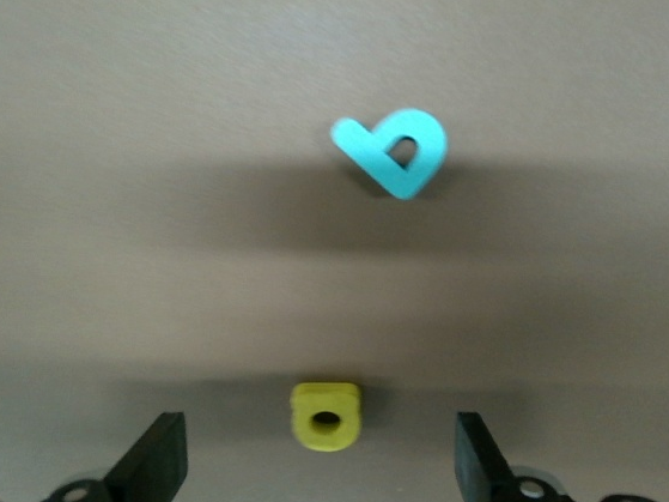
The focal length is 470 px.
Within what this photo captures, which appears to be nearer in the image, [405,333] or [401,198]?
[401,198]

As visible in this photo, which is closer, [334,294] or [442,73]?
[442,73]

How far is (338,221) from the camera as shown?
153 millimetres

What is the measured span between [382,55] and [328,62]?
0.64 inches

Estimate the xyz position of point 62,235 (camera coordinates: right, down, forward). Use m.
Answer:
(-0.092, -0.005, 0.159)

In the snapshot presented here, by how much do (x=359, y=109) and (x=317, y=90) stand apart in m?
0.014

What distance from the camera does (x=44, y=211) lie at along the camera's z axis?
0.515 feet

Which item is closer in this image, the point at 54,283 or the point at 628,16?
the point at 628,16

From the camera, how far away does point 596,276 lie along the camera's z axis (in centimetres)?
15.3

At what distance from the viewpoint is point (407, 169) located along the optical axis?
140 mm

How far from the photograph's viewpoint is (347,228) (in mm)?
153

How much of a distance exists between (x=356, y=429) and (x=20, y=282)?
0.423 feet

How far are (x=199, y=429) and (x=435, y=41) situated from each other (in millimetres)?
159

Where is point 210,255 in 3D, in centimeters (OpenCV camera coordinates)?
(-4.2, 0.2, 15.8)

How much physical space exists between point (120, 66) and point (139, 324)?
86 mm

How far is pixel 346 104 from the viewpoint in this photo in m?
0.142

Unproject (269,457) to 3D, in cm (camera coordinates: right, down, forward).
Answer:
(-2.5, 8.0, 18.0)

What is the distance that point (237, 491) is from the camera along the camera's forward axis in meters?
0.185

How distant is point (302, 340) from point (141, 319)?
0.057m

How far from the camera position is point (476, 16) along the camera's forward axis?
13.3 centimetres

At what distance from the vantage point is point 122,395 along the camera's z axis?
0.576 feet
